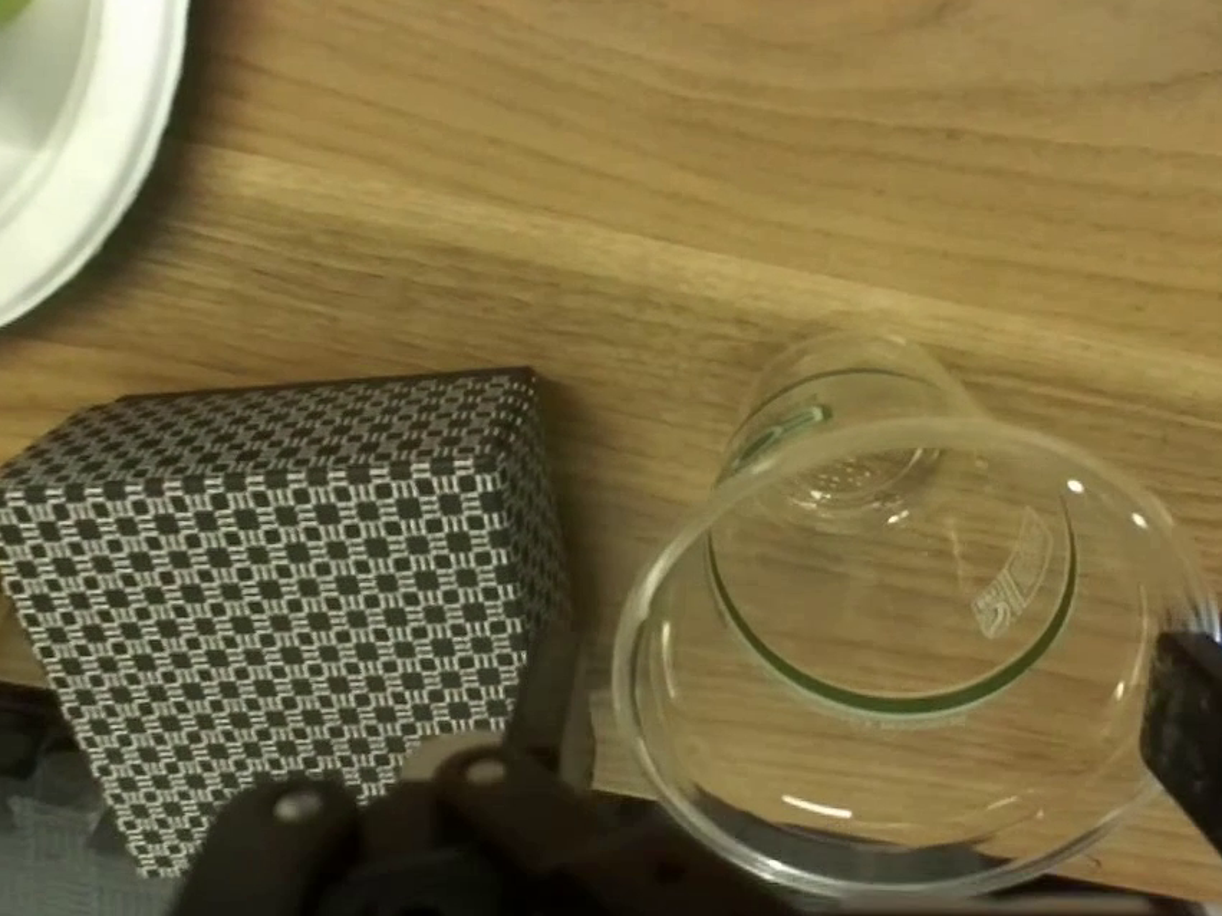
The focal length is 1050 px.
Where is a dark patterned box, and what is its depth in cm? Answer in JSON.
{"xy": [280, 605], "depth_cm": 22.5}
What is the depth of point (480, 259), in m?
0.250
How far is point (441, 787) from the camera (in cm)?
11.3
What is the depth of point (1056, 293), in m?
0.247
